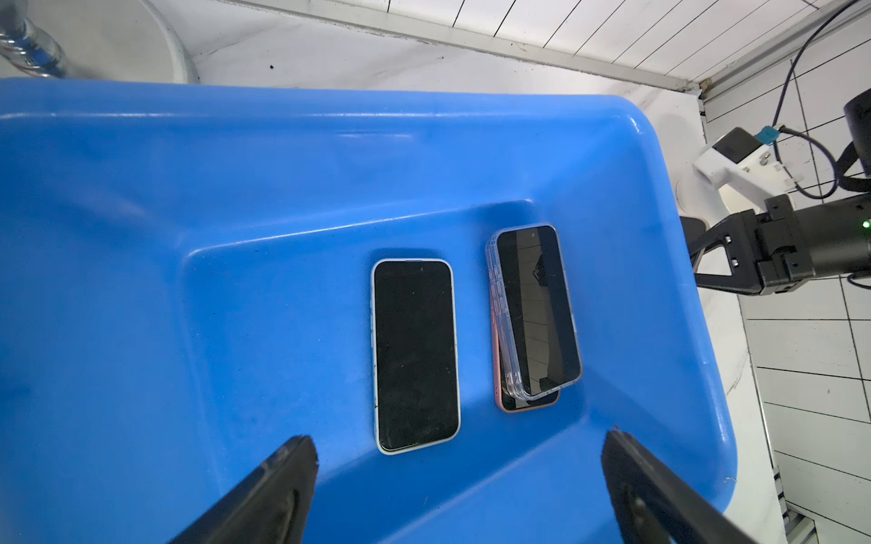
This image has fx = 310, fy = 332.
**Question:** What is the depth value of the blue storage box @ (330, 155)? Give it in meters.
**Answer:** 0.175 m.

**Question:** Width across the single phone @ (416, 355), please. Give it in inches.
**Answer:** 2.9 in.

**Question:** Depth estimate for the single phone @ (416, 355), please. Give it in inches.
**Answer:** 10.5 in.

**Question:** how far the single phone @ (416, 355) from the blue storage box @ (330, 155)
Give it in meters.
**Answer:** 0.166 m.

